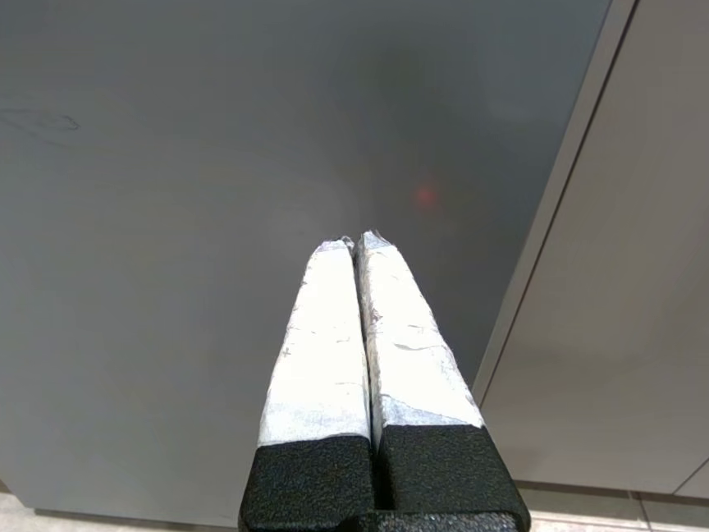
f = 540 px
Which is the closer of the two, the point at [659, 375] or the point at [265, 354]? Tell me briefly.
The point at [265, 354] is nearer the lens.
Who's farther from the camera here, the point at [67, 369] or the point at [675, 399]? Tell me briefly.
The point at [675, 399], I'd say.
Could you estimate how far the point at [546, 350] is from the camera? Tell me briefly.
The point at [546, 350] sits about 25.8 inches away.
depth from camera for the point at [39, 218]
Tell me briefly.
17.3 inches from the camera.
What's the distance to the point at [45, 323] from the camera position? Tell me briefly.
I'd estimate 20.0 inches.
